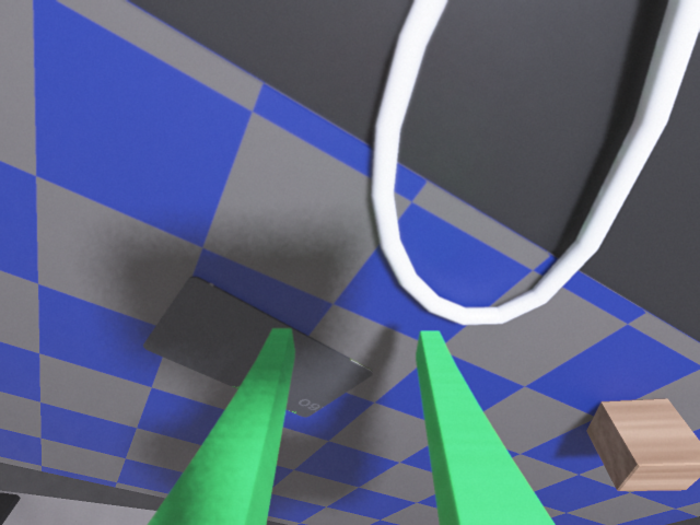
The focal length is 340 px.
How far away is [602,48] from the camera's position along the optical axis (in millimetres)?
76

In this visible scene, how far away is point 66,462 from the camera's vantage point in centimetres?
22.6

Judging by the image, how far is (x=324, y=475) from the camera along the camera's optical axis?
221mm

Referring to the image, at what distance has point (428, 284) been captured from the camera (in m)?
0.12

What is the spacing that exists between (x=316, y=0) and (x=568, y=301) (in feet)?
0.39

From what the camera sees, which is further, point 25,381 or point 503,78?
point 25,381

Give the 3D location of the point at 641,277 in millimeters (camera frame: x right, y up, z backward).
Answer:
(99, -5, -115)

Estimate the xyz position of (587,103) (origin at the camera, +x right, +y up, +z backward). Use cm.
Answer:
(5.8, 3.9, -8.3)

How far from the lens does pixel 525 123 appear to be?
3.39 inches

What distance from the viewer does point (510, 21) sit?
0.07 m

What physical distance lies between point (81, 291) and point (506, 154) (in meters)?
0.15

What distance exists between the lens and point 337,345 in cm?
13.9

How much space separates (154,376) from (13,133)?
0.11 m

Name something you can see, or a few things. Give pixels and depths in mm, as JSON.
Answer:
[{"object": "card", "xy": [235, 340], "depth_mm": 139}, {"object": "cube", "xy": [645, 445], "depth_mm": 139}]

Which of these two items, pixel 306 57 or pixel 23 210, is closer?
pixel 306 57

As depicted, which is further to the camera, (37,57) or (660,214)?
(660,214)

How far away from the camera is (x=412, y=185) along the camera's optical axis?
0.10 metres

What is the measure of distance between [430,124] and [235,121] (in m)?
0.05
